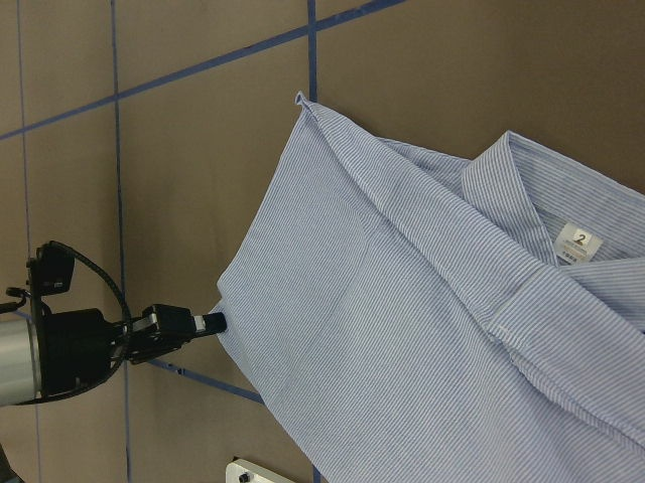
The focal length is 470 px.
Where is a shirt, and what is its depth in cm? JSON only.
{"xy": [413, 329], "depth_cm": 39.4}
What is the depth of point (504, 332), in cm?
33.3
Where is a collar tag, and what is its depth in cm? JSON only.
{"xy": [576, 246], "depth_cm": 32.1}
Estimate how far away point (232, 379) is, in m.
0.563
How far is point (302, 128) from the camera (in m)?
0.457
